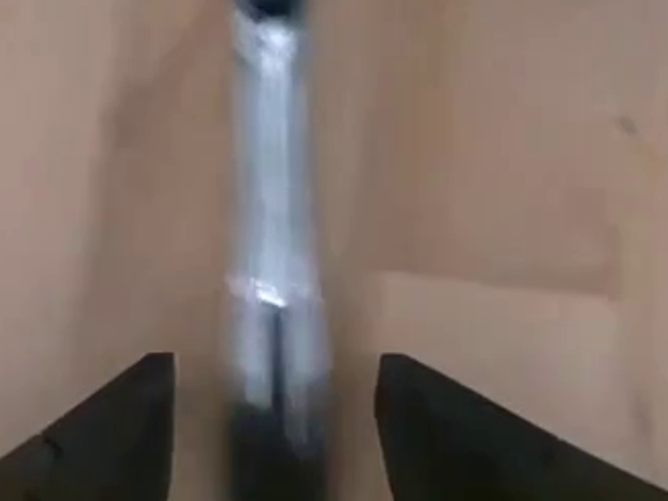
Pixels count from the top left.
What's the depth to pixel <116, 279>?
Approximately 114 mm.

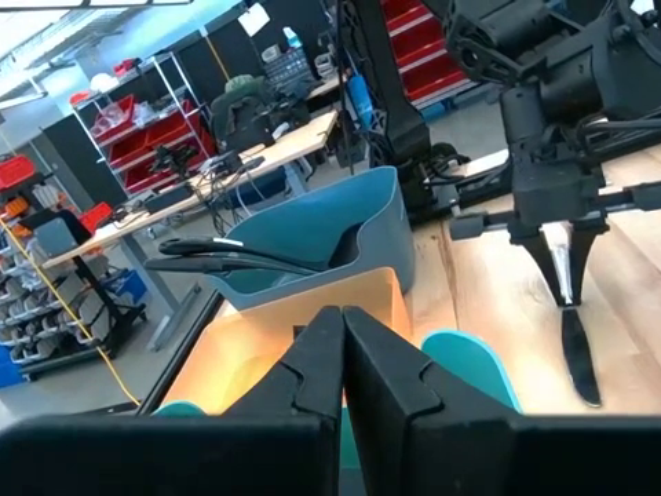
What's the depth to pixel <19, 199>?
Approximately 2440 mm.

